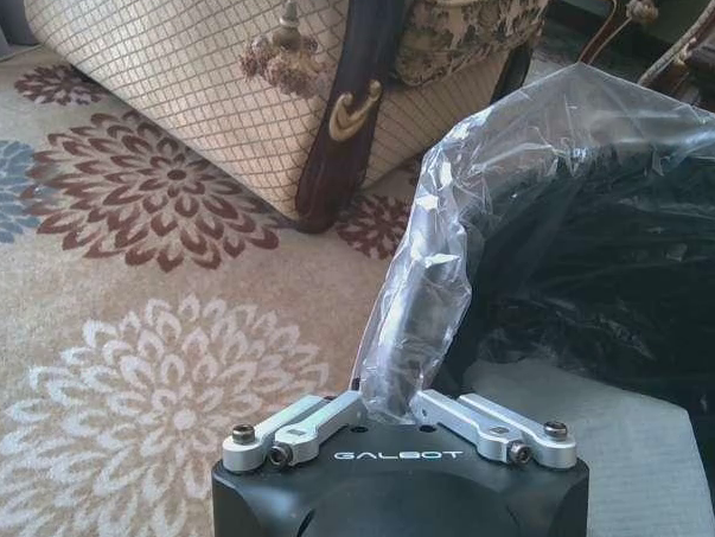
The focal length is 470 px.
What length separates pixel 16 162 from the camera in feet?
3.041

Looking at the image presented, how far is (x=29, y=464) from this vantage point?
0.563m

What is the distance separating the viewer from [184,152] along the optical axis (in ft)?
3.439

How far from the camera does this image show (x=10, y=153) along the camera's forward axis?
0.943m

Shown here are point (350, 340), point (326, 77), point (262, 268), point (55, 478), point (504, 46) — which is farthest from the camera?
point (504, 46)

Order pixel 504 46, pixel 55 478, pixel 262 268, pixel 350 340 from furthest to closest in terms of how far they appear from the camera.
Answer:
pixel 504 46, pixel 262 268, pixel 350 340, pixel 55 478

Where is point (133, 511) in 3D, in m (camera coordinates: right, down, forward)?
(-0.267, 0.290, 0.548)

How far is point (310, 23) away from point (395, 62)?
208mm

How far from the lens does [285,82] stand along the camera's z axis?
0.551 meters

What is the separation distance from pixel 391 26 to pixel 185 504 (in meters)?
0.731

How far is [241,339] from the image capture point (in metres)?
0.741

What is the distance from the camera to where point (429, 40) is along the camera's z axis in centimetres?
79.4

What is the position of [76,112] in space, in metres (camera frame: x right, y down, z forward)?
(-0.648, -0.361, 1.079)

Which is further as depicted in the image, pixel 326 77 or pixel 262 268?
pixel 262 268

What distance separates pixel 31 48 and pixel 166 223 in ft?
2.566

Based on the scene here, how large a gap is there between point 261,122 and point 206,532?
24.26 inches

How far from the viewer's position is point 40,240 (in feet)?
2.643

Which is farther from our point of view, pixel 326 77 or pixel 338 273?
pixel 338 273

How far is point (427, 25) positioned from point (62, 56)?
89.2 centimetres

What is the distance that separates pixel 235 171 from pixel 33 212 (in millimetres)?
370

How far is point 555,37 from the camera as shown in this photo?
2173mm

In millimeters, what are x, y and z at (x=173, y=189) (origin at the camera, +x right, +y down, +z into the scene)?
(-376, -162, 959)
